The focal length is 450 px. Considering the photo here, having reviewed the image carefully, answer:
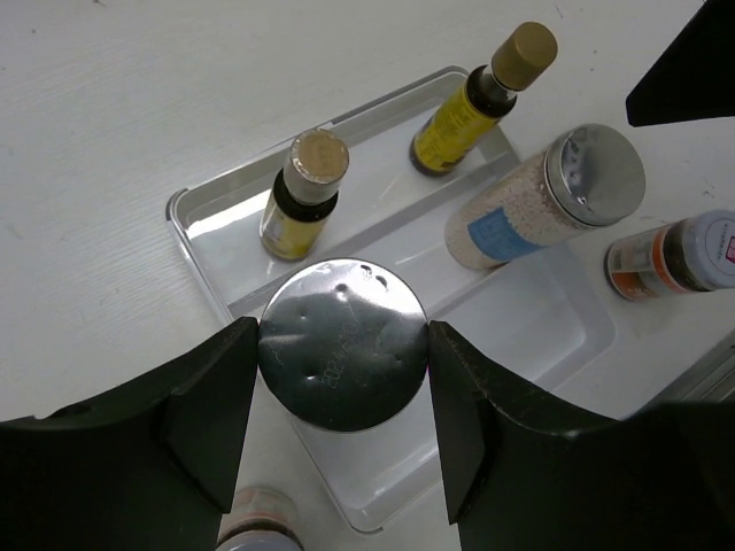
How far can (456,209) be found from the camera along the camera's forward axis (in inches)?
15.39

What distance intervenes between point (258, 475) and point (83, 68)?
340 mm

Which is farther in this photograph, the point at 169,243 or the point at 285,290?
the point at 169,243

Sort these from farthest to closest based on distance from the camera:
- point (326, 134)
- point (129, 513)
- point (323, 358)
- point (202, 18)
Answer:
point (202, 18) > point (326, 134) > point (323, 358) > point (129, 513)

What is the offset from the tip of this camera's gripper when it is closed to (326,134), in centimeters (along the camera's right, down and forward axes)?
(-1.0, -8.4, 6.1)

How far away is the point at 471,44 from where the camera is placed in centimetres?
43.0

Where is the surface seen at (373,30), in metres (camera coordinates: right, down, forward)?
(0.014, -0.228, 0.409)

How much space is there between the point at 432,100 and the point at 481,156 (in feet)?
0.220

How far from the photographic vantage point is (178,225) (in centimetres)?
29.9

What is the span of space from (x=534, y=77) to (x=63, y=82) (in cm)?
34.1

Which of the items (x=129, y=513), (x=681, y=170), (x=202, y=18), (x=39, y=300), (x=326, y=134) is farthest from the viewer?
(x=681, y=170)

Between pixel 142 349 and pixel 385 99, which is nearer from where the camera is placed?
pixel 142 349

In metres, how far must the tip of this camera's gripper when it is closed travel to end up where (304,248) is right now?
0.171

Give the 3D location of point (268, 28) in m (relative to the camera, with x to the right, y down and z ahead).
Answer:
(-0.078, -0.218, 0.387)

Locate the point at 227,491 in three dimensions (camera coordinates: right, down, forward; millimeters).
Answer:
(-33, 53, 112)

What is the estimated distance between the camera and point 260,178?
13.89 inches

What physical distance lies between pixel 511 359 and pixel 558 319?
0.060 metres

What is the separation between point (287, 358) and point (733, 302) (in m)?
0.504

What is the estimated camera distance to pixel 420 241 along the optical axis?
14.95 inches

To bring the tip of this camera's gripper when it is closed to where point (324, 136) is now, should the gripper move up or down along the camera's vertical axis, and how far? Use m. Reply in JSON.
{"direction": "up", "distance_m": 0.084}

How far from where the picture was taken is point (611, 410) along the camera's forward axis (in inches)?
15.80

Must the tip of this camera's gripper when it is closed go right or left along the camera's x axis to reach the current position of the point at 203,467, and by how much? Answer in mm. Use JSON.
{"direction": "left", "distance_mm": 28}

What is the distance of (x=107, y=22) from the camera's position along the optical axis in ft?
1.171

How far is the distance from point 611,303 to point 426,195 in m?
0.205

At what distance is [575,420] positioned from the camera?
68mm

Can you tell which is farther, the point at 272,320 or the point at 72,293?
the point at 72,293

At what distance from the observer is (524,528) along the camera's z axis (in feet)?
0.212
